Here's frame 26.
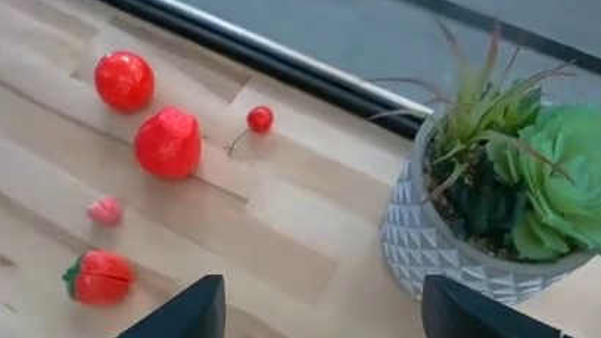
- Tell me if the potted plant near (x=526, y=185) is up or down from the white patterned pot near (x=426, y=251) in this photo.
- Up.
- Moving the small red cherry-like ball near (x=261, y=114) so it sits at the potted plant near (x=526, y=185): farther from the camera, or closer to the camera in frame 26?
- Closer.
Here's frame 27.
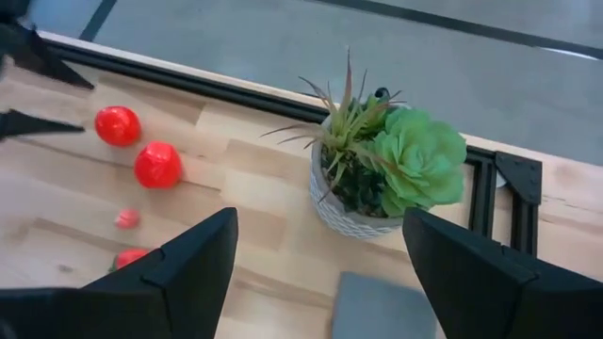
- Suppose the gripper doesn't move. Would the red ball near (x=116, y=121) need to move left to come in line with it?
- No.
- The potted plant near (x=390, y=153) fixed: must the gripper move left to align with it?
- No.
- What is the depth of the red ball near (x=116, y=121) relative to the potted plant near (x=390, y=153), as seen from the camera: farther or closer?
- Farther.
